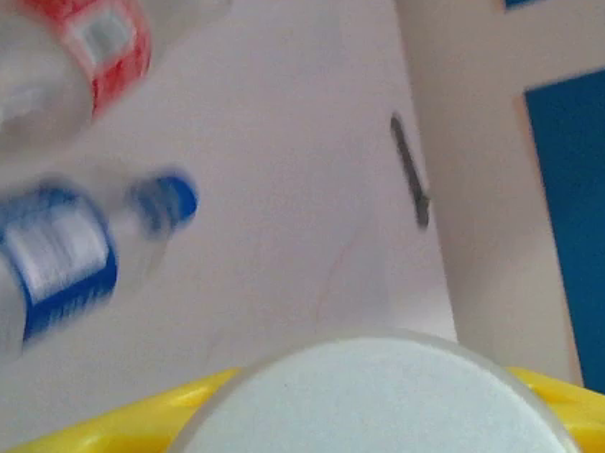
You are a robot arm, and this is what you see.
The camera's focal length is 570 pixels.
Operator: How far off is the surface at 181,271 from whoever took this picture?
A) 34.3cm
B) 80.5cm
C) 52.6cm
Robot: A
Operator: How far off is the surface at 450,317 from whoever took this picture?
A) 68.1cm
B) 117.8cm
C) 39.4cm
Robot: A
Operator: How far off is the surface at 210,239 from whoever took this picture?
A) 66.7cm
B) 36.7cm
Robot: B
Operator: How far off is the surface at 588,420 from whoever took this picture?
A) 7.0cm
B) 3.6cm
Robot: A
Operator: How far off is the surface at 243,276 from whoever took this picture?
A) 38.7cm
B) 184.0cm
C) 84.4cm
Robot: A
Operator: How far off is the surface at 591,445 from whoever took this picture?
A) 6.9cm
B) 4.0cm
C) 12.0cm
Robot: A
